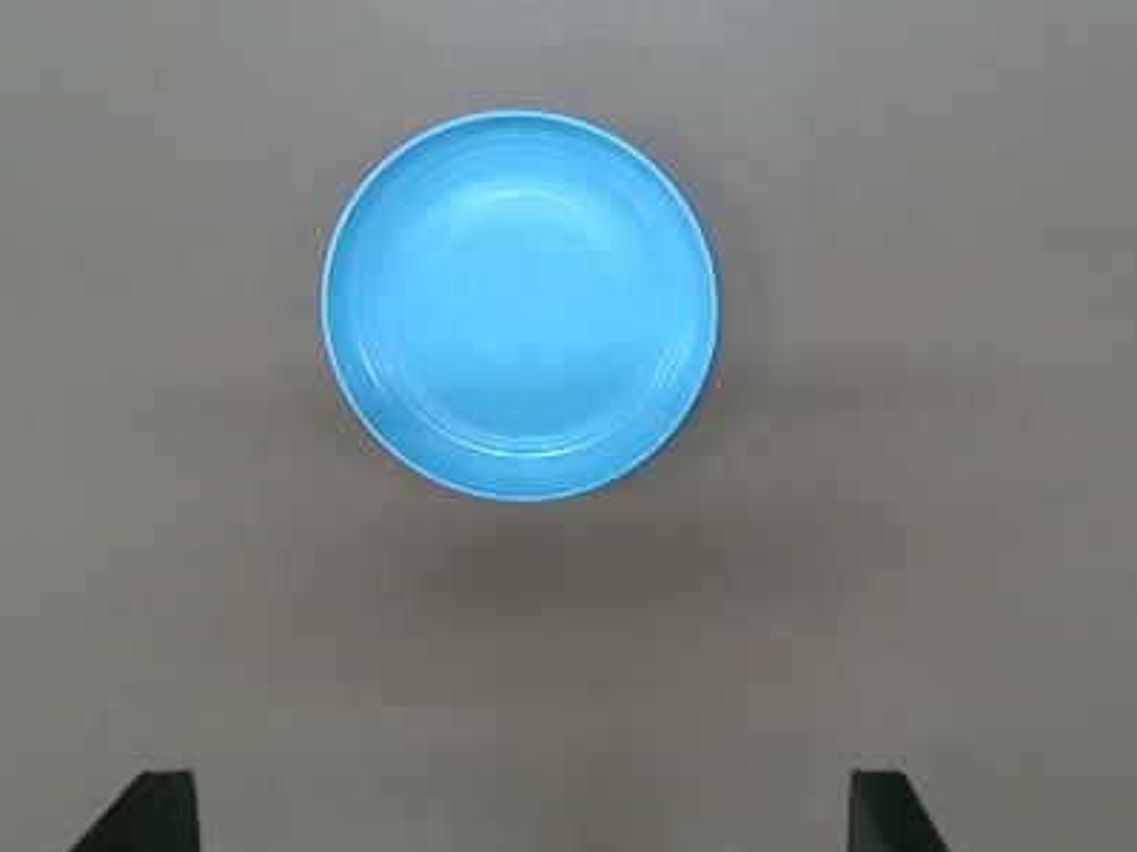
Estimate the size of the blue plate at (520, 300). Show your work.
Physical size ≈ 19.5 cm
Edge pixels: (323, 306), (716, 306)
Size in the image = 716 − 323 = 393 px
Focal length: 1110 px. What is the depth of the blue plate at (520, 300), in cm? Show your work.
Distance = focal length × physical size / size in the image = 1110 × 19.5 / 393 = 55.1 cm
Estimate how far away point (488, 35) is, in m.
0.541
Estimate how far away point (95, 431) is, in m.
0.588
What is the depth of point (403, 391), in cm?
56.9
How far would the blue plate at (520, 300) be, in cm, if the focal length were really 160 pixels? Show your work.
Distance = focal length × physical size / size in the image = 160 × 19.5 / 393 = 7.9 cm
